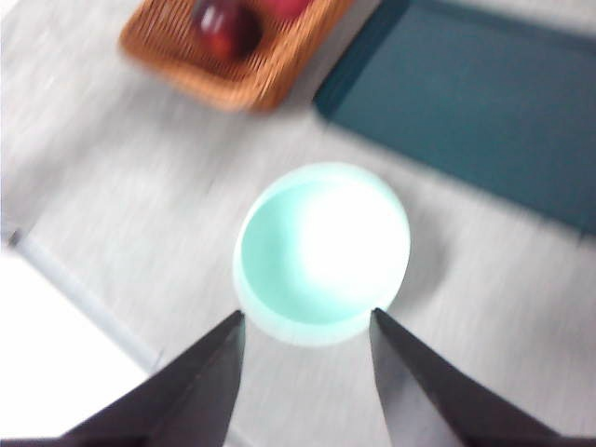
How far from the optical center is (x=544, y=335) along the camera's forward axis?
272 mm

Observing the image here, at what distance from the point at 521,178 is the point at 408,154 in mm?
84

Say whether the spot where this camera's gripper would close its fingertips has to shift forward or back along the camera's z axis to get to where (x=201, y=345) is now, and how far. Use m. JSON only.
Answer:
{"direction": "back", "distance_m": 0.025}

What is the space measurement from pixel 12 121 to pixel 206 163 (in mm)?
301

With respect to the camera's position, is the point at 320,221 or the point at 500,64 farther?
the point at 500,64

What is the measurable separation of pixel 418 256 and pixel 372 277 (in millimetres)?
39

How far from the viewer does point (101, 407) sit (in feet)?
1.15

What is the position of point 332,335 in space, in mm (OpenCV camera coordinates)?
(19, 79, 293)

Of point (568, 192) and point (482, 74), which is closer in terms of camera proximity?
point (568, 192)

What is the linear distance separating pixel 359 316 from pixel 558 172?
6.88 inches

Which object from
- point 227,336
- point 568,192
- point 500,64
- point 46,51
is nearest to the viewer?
point 227,336

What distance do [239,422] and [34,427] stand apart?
19.6 centimetres

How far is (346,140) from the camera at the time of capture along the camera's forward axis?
14.49 inches

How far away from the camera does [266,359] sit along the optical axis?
0.32m

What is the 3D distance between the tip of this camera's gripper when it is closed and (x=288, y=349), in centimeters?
20.8

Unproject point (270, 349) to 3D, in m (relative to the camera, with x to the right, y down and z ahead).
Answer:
(-0.027, 0.098, 0.324)

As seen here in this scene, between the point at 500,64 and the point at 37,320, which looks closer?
the point at 500,64

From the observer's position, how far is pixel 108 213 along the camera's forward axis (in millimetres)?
422

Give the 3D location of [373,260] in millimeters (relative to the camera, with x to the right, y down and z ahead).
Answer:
(51, 28, 309)

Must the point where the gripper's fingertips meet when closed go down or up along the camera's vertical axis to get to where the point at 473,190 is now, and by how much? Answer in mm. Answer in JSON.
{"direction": "up", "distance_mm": 54}

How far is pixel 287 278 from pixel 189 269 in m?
0.11

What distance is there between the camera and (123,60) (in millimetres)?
500

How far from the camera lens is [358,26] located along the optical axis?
0.41m

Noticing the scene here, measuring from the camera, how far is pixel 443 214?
1.046 feet

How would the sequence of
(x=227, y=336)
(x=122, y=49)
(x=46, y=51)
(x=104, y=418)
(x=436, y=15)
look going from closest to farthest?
(x=104, y=418) → (x=227, y=336) → (x=436, y=15) → (x=122, y=49) → (x=46, y=51)

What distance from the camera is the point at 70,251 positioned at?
420 mm

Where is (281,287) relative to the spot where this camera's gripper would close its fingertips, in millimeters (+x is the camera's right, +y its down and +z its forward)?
(-18, 17, 178)
